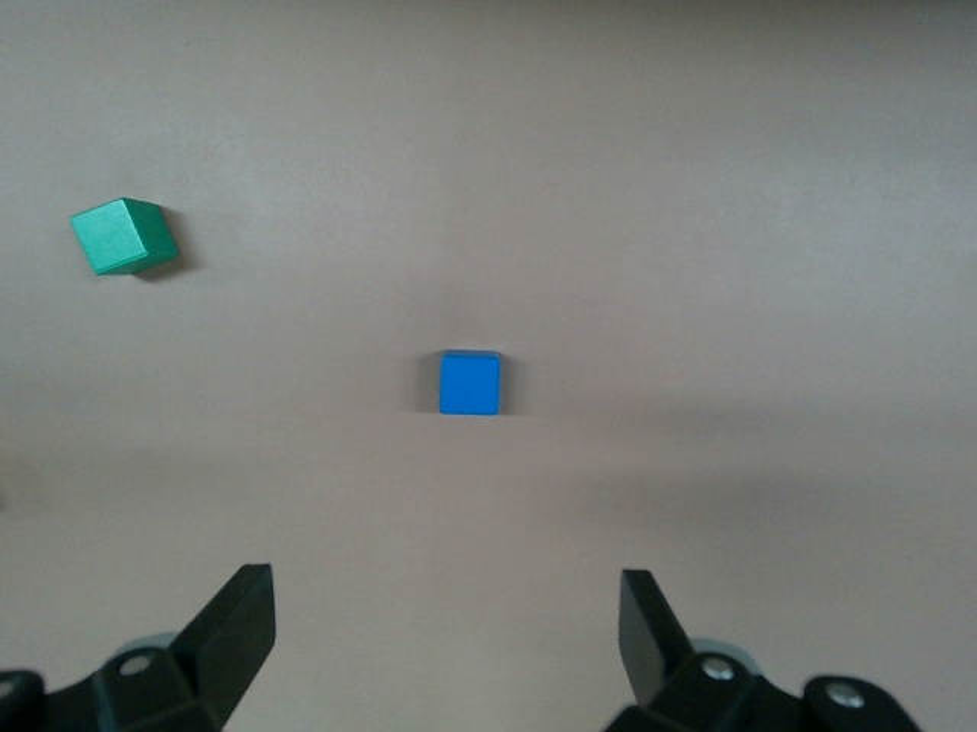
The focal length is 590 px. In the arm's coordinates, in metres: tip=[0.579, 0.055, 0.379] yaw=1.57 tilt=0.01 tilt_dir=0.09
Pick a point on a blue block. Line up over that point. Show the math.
Blue block: pixel (469, 372)
Where the gripper would land: (475, 390)
Gap right in the picture: about -0.005 m
Gap up in the picture: about 0.015 m
Picture right, in the arm's axes = (cos(yaw), sin(yaw)) = (cos(1.57), sin(1.57)) = (0.001, 1.000)
Picture up, in the arm's axes = (-sin(yaw), cos(yaw)) = (-1.000, 0.001)
Move = gap right * picture right + gap up * picture up = -0.005 * (0.001, 1.000) + 0.015 * (-1.000, 0.001) = (-0.015, -0.005) m
Goal = tip + move = (0.579, 0.055) + (-0.015, -0.005) = (0.564, 0.050) m
Length of the move = sqrt((-0.015)^2 + (-0.005)^2) = 0.016 m
Lined up to begin with (within 0.02 m)? 0.016 < 0.02, so yes
